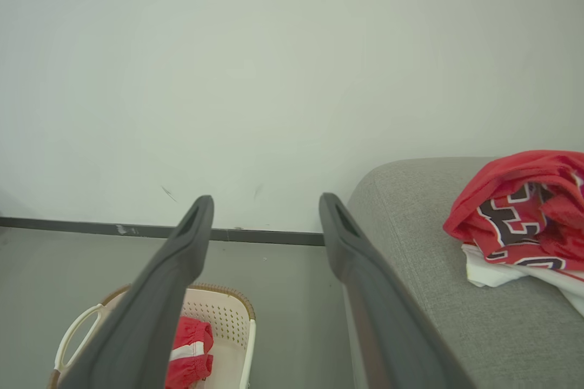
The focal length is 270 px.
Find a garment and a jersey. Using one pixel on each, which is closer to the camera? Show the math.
Garment: pixel (190, 345), depth: about 45.3 cm
Jersey: pixel (527, 210), depth: about 21.6 cm
Depths: 21.6 < 45.3
Answer: jersey
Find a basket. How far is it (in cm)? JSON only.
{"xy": [230, 295], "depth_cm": 47.6}
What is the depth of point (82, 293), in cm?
68.2
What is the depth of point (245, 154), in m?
0.623
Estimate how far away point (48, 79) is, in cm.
59.7
